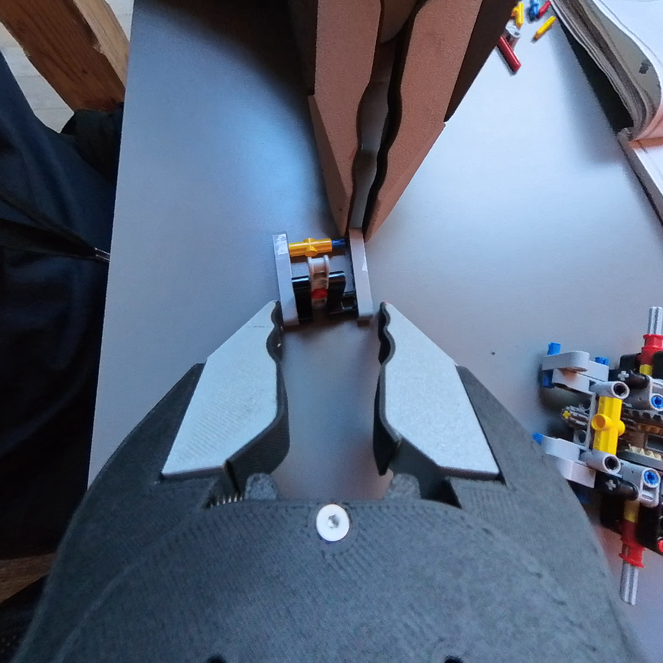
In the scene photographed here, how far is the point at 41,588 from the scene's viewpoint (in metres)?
0.147

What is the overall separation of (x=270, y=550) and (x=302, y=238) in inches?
5.89

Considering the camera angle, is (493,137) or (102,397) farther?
(493,137)

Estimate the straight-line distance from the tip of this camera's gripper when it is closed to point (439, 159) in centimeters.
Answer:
12.5

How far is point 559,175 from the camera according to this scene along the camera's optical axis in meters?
0.182

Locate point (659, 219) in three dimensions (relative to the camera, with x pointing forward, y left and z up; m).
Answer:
(0.176, -0.208, 0.071)

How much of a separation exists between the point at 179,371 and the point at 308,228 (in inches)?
4.21

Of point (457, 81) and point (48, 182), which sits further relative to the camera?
point (48, 182)

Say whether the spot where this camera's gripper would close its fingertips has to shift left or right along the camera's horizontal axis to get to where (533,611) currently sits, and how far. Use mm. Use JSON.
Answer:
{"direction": "right", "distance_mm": 30}

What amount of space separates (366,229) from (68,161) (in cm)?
24.7

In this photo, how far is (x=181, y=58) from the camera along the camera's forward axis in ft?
0.635

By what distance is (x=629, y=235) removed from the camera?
0.172 metres

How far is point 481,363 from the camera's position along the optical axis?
0.493 feet

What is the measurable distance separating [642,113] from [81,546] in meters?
0.326

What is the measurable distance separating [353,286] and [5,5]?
42.12 inches

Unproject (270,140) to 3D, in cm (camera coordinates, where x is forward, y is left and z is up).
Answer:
(18.0, 4.0, 12.4)

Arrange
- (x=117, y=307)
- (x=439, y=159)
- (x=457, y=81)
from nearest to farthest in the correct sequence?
1. (x=457, y=81)
2. (x=117, y=307)
3. (x=439, y=159)

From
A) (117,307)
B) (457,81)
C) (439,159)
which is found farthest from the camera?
(439,159)

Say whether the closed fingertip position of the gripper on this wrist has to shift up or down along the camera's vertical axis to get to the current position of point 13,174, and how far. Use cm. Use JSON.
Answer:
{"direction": "up", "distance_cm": 7.9}

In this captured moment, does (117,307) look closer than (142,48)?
Yes

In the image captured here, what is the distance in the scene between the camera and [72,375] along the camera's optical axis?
0.646 feet

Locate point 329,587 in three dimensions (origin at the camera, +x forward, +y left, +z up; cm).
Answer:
(4.2, 0.0, -3.9)

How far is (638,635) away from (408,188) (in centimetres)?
24.7

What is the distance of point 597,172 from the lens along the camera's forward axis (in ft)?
0.602

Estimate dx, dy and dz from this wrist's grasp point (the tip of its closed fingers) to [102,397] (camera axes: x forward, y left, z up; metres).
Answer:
(-0.014, 0.114, -0.047)

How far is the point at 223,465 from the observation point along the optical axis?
0.062 m

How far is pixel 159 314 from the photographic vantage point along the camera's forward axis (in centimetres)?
15.0
